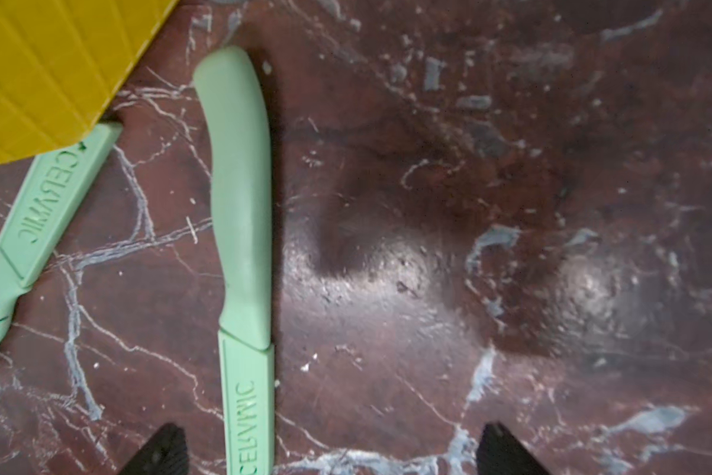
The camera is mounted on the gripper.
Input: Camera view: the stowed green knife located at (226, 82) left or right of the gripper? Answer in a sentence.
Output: To reach the stowed green knife located at (226, 82), the hand has to go left.
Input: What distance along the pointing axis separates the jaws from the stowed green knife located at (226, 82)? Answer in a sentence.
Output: To be level with the stowed green knife located at (226, 82), the gripper must still advance 4 centimetres.
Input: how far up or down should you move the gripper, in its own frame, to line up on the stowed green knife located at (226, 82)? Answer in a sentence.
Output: In gripper coordinates, the vertical correction needed to align with the stowed green knife located at (226, 82) is 7 centimetres up.
